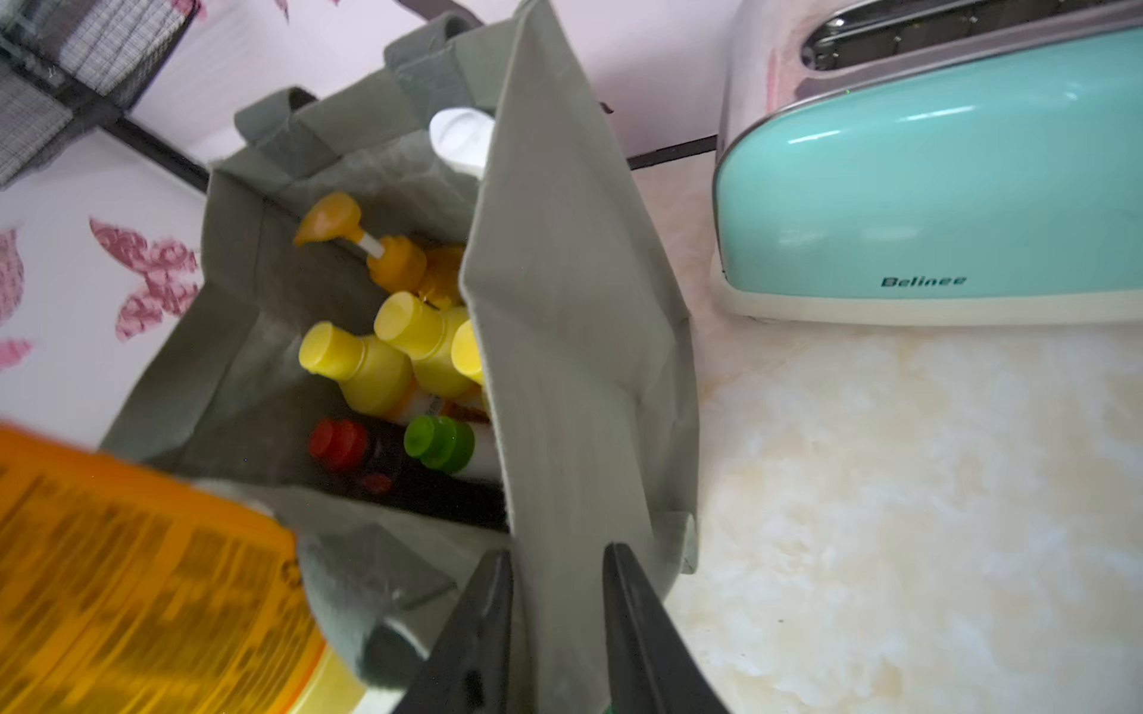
**Which side should I shove the orange pump bottle at (397, 260) from, left or right, so it slides out of the frame across the more distant side edge?**
left

**If an object at the centre and the orange pump bottle at (397, 260) were listed from right to left, would the orange pump bottle at (397, 260) be listed before or after the centre object?**
after

